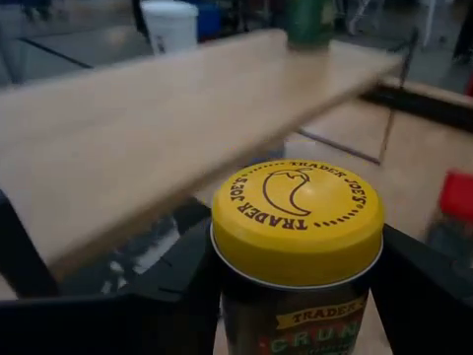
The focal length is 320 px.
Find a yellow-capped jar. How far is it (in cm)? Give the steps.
Position in the image: (300, 213)
Edge pixels: (221, 257), (378, 256)
Size in pixels = √((378 − 221)² + (257 − 256)²) = 157 px
True size ≈ 3.9 cm
Depth = focal length × true size / size in pixels = 320 × 3.9 / 157 = 7.9 cm
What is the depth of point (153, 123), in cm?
20.9
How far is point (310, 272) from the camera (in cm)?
7.1
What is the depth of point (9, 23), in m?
4.07
